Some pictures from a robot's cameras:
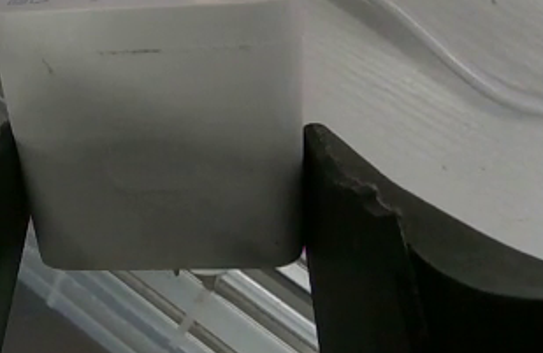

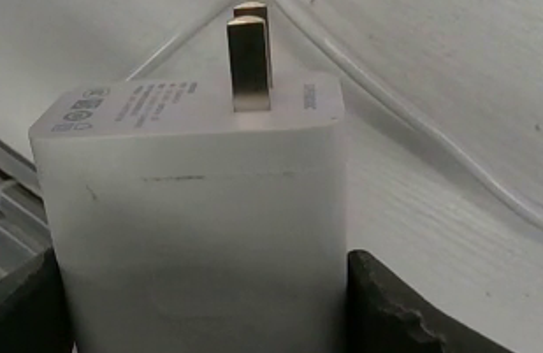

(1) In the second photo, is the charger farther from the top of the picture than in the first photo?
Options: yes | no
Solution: yes
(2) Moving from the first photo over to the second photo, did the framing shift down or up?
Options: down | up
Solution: up
